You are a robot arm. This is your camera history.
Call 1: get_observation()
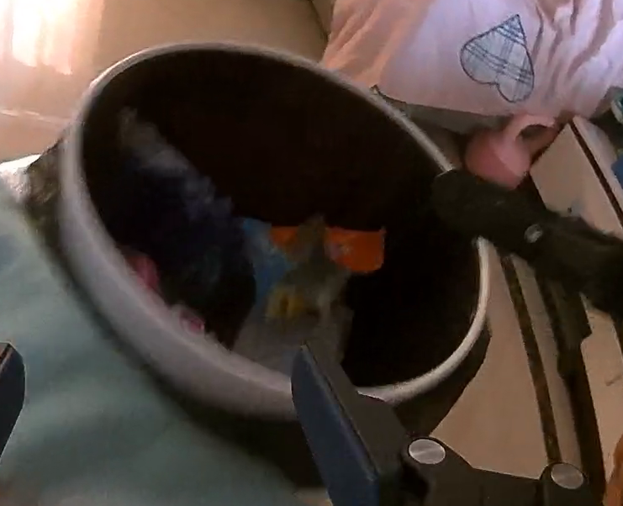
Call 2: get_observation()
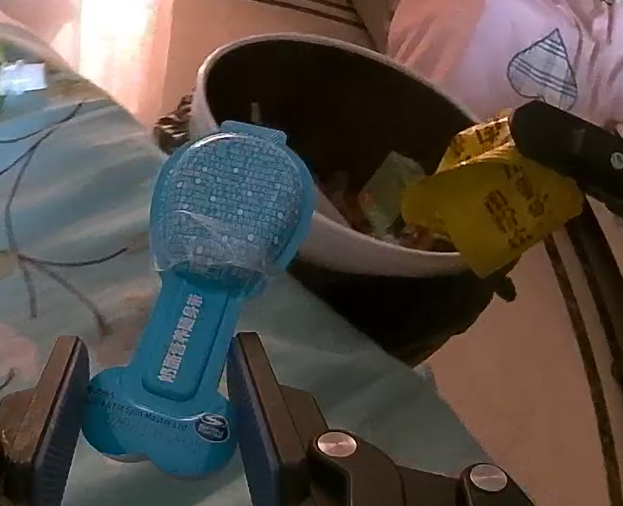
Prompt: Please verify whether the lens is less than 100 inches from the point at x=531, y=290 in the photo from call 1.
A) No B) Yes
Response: B) Yes

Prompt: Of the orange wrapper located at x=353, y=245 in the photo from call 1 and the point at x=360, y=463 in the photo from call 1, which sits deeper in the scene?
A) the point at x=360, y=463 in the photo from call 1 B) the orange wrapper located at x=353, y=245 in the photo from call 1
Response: B) the orange wrapper located at x=353, y=245 in the photo from call 1

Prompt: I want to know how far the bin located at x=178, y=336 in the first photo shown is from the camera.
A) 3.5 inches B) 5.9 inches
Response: B) 5.9 inches

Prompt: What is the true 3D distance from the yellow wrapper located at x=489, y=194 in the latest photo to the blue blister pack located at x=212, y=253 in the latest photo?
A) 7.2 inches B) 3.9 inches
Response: B) 3.9 inches

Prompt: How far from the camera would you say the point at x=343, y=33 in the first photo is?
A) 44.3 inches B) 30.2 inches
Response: A) 44.3 inches

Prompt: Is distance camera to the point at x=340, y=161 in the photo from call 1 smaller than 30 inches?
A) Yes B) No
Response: A) Yes

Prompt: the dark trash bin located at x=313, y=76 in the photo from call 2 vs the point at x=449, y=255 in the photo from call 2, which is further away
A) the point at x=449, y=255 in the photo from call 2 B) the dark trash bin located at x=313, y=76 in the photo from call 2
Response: B) the dark trash bin located at x=313, y=76 in the photo from call 2

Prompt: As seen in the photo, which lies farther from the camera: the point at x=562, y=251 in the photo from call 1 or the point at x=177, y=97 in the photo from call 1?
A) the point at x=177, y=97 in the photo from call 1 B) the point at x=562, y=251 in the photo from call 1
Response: A) the point at x=177, y=97 in the photo from call 1

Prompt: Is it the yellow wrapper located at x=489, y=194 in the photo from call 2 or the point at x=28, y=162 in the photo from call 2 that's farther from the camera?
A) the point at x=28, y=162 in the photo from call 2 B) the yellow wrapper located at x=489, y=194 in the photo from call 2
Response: A) the point at x=28, y=162 in the photo from call 2

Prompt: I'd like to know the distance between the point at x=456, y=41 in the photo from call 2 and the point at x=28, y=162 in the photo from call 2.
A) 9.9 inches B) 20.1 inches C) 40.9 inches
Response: C) 40.9 inches

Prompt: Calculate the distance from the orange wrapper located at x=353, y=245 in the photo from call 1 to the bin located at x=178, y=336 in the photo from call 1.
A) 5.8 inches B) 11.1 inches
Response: A) 5.8 inches

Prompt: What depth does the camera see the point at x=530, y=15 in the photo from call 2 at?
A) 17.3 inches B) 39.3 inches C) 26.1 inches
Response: B) 39.3 inches

